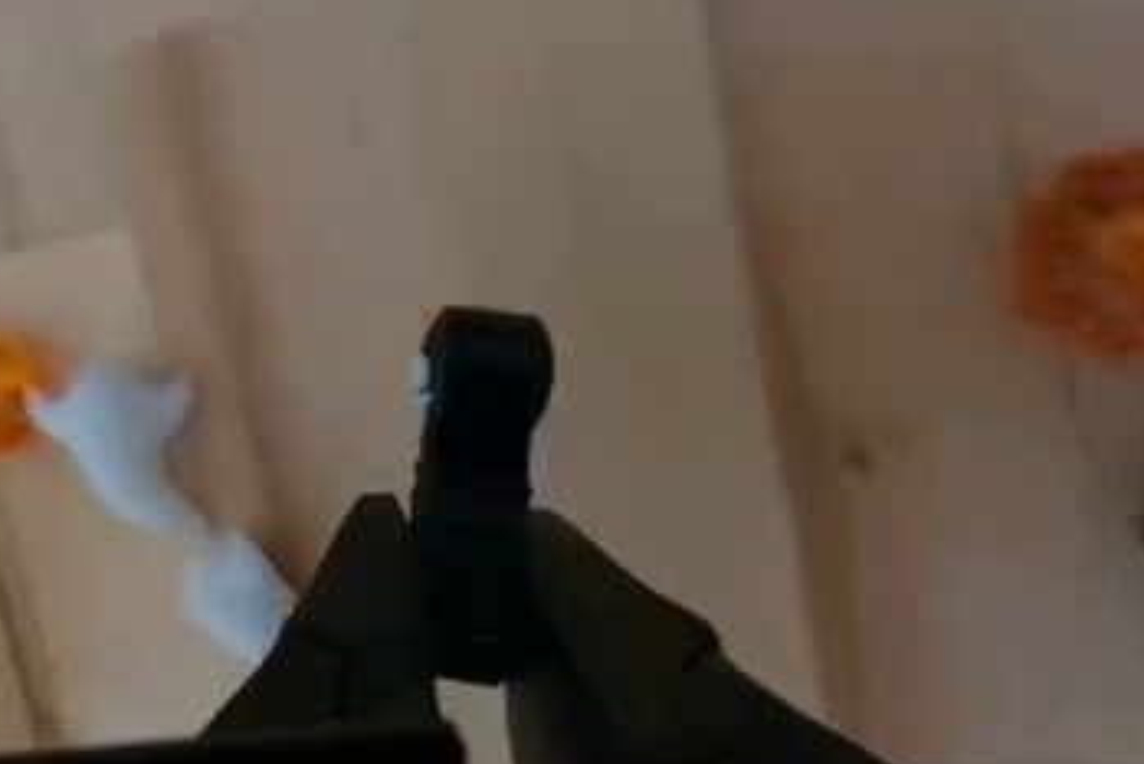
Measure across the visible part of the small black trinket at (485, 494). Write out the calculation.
True size ≈ 1.1 cm
Edges: (414, 494), (529, 495)
Apparent size = √((529 - 414)² + (495 - 494)²) = 115 px
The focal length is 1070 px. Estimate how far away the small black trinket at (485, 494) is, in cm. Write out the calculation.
Depth = focal length · true size / apparent size = 1070 · 1.1 / 115 = 10.2 cm
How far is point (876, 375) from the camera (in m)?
0.130
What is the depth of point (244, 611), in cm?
16.3
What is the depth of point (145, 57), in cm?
16.0
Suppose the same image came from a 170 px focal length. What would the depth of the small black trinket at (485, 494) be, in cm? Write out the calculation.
Depth = focal length · true size / apparent size = 170 · 1.1 / 115 = 1.6 cm
